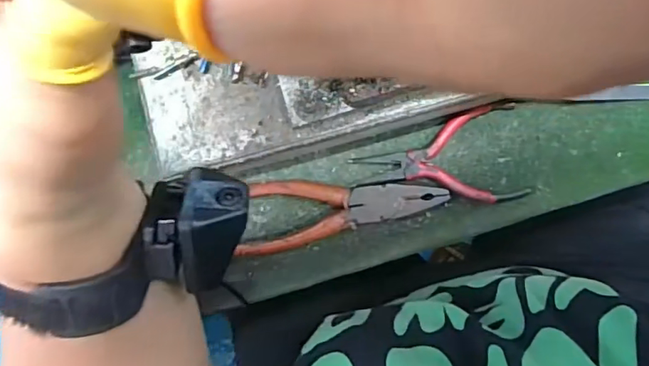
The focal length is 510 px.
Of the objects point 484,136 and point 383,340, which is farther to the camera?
point 484,136

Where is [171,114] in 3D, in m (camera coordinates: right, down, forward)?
(-0.091, -0.044, 0.338)

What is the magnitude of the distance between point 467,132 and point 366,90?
104mm

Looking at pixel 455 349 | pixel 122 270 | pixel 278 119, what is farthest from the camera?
pixel 278 119

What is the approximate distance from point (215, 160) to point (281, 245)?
0.074 meters

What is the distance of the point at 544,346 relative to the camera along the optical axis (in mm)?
250

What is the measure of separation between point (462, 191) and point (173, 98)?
0.196 meters

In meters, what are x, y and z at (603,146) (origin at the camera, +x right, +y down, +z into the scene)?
(0.201, -0.026, 0.335)

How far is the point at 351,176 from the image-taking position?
14.44 inches

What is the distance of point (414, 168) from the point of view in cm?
34.9

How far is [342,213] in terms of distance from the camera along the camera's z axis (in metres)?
0.358

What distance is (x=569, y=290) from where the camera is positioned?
11.13 inches

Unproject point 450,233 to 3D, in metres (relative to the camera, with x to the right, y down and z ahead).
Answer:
(0.091, 0.036, 0.361)

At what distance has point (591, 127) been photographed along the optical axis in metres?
0.337

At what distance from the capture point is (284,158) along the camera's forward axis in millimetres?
376

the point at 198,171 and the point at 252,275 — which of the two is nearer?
the point at 198,171

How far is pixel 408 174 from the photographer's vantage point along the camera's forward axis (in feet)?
1.147

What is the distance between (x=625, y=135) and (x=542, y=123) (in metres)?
0.061

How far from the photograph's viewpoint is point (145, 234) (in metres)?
0.245

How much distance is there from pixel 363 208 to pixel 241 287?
99mm

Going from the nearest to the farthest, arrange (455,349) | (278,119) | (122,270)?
(122,270) → (455,349) → (278,119)

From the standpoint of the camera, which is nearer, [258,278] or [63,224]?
[63,224]

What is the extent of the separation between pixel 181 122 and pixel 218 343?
0.329 m
